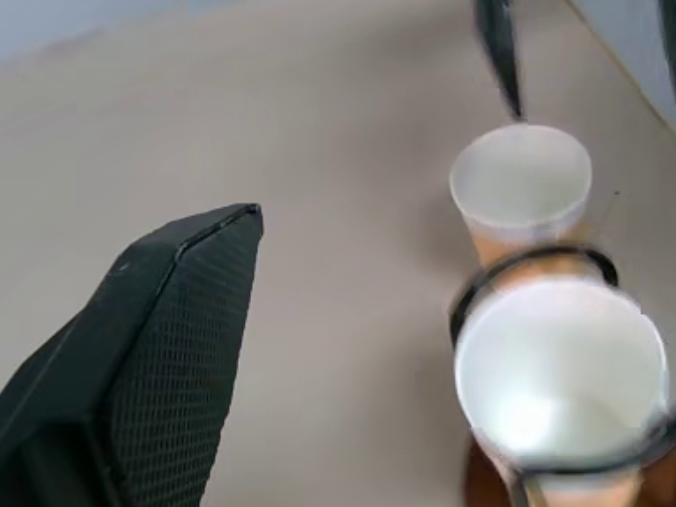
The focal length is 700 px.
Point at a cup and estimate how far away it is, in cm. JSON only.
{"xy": [523, 177], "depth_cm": 37.2}
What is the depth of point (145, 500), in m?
0.07
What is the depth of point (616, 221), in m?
0.42
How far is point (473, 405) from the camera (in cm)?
25.0
